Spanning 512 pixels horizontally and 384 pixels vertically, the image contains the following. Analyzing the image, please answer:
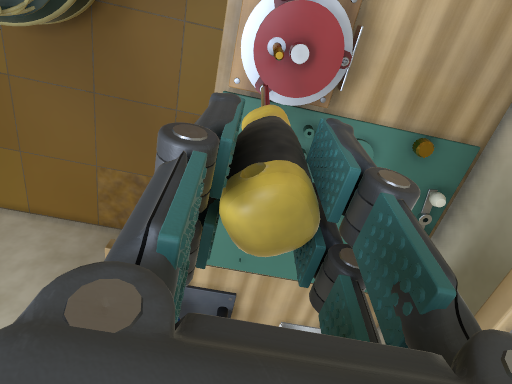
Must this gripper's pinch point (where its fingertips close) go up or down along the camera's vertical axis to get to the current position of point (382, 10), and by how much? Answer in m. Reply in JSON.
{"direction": "up", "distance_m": 0.214}

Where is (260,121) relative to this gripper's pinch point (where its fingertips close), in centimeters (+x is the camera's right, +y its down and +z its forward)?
(-0.3, -2.9, 2.3)

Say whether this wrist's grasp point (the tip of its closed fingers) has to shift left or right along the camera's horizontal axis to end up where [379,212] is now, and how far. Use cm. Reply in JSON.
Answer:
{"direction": "right", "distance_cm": 2.6}

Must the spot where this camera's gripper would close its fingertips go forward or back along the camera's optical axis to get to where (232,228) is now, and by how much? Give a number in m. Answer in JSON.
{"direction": "back", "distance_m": 0.024}

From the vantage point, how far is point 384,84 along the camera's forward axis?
438 millimetres

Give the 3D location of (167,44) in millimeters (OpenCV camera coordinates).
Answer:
(-298, -497, 1112)

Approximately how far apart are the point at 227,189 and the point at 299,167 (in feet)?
0.080

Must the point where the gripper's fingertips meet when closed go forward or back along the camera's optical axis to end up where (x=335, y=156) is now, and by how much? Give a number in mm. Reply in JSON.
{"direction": "back", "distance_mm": 21}

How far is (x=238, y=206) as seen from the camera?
0.100 m

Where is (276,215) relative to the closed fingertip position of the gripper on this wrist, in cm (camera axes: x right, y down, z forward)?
(0.1, 1.1, -3.0)

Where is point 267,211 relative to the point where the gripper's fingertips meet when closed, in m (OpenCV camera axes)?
(-0.002, 0.010, -0.031)

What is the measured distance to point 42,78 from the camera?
3.859ft

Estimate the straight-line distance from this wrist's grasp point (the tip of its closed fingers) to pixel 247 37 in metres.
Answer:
0.248

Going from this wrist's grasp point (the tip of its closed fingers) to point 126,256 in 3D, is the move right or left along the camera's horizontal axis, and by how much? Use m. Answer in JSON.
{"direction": "left", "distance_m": 0.025}

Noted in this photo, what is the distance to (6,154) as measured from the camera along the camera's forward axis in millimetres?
1326

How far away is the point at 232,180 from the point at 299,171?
22mm

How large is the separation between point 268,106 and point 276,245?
95 millimetres

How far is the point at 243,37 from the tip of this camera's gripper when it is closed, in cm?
24.9

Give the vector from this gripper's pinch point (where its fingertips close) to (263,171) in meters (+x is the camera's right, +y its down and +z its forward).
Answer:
(-0.003, -0.003, -0.027)

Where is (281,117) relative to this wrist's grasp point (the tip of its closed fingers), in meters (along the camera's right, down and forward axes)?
(0.008, -0.034, 0.038)
